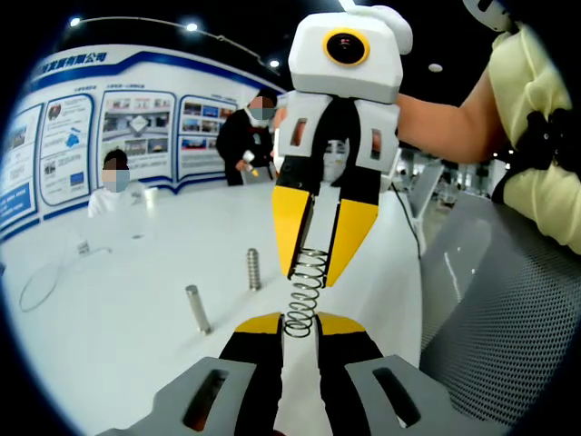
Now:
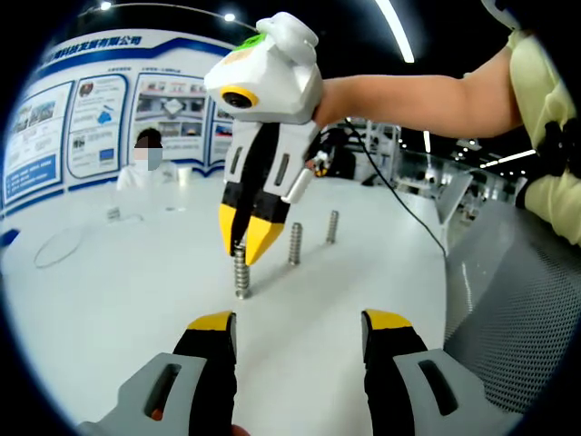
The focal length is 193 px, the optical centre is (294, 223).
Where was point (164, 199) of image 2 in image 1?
[134, 223]
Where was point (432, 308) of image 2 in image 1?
[406, 321]
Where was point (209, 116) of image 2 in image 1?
[174, 130]
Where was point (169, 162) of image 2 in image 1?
[137, 182]
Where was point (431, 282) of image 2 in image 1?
[405, 290]
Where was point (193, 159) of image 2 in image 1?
[162, 176]
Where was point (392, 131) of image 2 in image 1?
hidden
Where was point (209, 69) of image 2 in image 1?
[172, 82]
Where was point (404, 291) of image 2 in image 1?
[374, 306]
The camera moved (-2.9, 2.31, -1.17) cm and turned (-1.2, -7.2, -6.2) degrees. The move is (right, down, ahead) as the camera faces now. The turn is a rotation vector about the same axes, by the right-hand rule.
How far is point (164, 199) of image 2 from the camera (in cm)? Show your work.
Match in image 1: (134, 223)
Lens distortion: too large to triangulate
Depth by eye ~ 52.5 cm
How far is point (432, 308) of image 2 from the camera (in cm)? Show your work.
Match in image 1: (406, 321)
Lens distortion: too large to triangulate
Depth by eye ~ 17.8 cm
